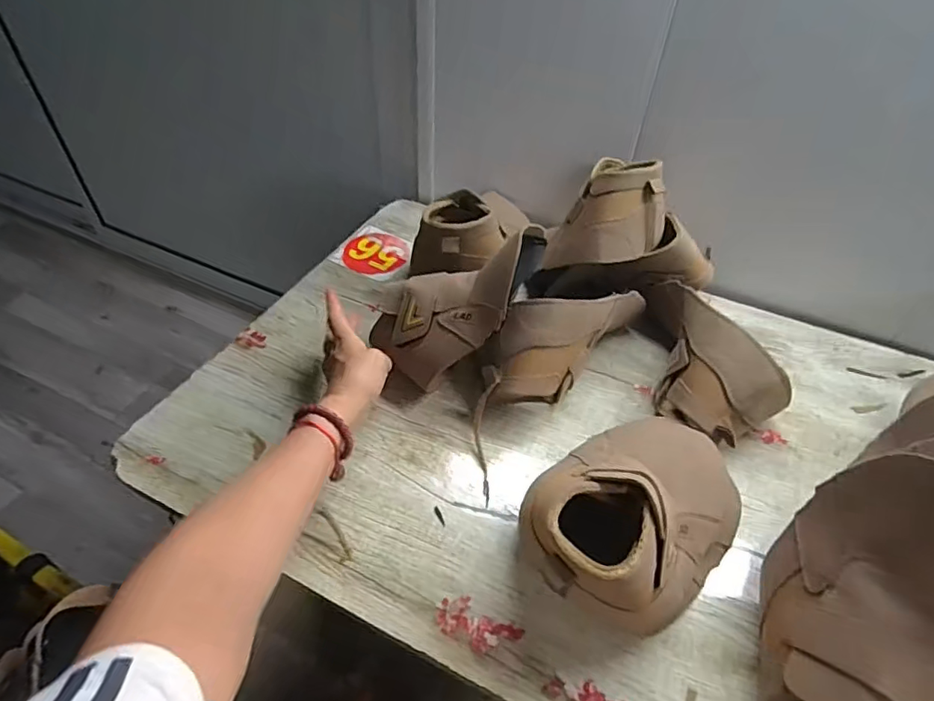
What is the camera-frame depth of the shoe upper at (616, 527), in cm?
46.3
